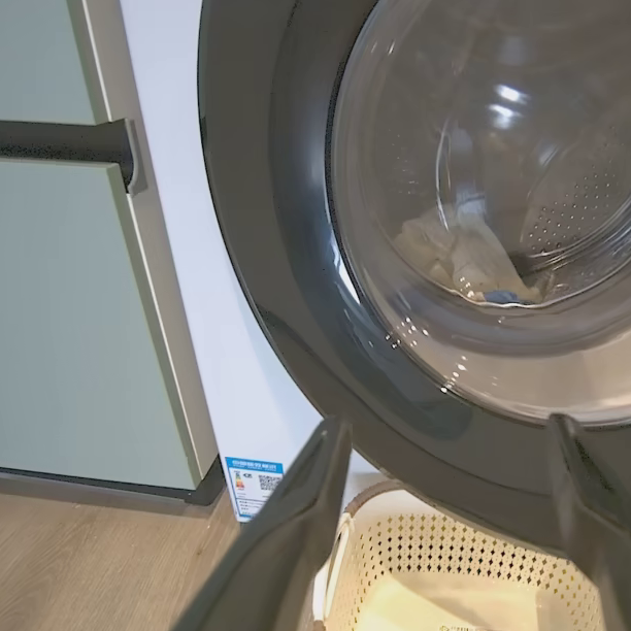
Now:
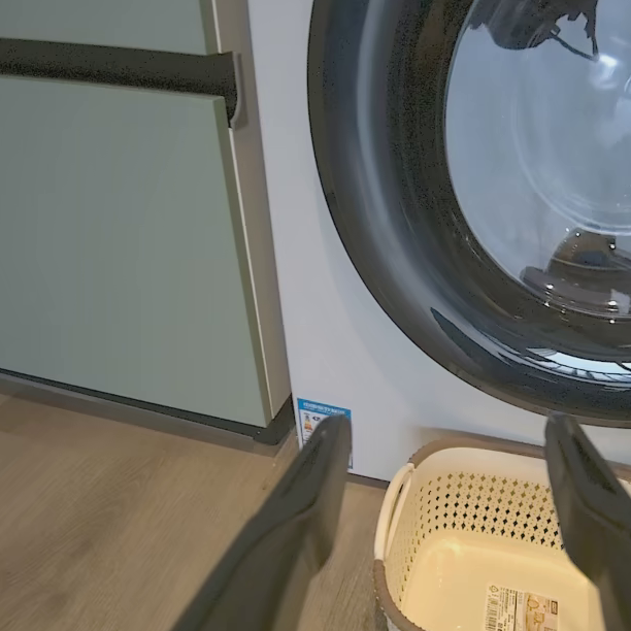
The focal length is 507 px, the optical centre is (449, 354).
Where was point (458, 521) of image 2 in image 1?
[403, 563]
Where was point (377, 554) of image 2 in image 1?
[317, 615]
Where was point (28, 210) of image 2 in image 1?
out of view
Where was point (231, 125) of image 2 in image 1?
[129, 190]
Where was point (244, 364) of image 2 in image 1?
[166, 427]
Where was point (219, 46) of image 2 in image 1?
[109, 115]
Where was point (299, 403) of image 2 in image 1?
[228, 462]
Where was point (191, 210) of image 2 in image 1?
[93, 277]
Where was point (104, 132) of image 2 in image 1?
out of view
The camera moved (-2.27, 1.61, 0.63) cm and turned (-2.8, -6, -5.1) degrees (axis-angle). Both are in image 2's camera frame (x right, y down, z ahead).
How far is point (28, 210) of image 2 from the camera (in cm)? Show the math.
Match in image 1: out of view, so can't triangulate
Depth by eye ≈ 50.6 cm
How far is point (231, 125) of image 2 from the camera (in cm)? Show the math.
Match in image 1: (129, 190)
Lens distortion: small
Without the rotation = (129, 190) rotated by (2.8, 6, 5.1) degrees = (210, 148)
Parallax in y = 148 − 125 = 23 px
Pixels from centre = 148 − 354 = -206 px
Depth = (focal length × move down − pixels from centre × move ahead) / parallax = (507 × 1.61 − (-206) × 0.63) / 23 = (816.27 − (-129.78)) / 23 = 946.05 / 23 = 41.1 cm
